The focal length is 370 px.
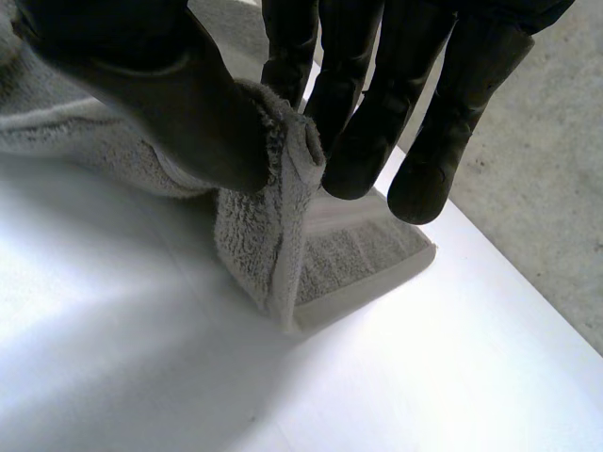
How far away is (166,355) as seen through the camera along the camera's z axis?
0.563ft

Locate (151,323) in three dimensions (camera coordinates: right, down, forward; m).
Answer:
(-0.070, 0.048, 0.177)

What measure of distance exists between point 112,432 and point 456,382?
24.5 cm

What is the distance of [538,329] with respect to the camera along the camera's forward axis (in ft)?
1.512

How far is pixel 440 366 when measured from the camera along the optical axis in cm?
28.7

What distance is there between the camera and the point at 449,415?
0.839 feet

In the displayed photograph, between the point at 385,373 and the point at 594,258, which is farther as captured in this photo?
the point at 594,258

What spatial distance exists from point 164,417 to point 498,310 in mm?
396

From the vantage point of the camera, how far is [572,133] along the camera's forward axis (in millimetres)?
528

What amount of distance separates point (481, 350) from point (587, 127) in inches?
15.34

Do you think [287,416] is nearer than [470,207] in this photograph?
Yes

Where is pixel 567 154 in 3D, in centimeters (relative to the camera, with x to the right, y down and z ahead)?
(39.3, -9.9, 53.5)

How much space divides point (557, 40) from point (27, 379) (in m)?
0.685

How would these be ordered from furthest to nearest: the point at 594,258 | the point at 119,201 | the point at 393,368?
1. the point at 594,258
2. the point at 393,368
3. the point at 119,201

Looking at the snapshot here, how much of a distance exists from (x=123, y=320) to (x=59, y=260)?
0.042 meters

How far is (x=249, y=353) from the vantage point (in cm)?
19.8

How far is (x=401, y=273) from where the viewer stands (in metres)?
0.341

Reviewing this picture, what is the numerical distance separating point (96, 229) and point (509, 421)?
12.99 inches

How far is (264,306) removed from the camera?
0.709 ft

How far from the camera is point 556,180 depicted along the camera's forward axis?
548mm

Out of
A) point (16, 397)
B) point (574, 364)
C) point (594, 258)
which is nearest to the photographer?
point (16, 397)

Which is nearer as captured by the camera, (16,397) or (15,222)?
(16,397)

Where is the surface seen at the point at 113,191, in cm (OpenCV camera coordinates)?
(-10.9, -1.8, 21.8)
